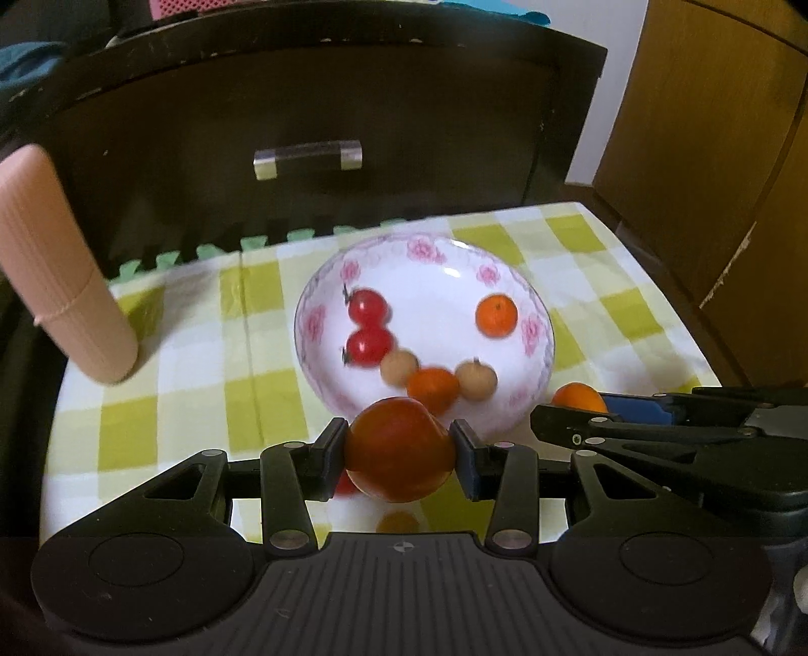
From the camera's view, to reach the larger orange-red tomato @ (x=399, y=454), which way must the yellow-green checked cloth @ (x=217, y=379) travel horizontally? right
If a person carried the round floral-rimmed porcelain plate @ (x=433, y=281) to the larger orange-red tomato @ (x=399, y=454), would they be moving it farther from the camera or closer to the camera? closer
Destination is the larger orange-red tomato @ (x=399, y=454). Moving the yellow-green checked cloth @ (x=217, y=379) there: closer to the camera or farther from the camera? closer
